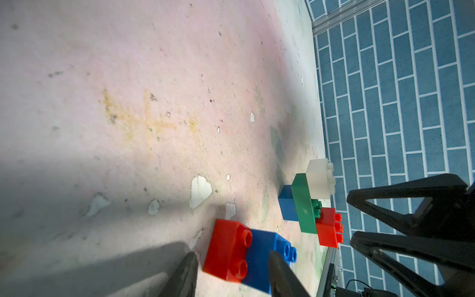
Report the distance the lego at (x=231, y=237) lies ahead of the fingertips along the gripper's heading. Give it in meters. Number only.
0.006
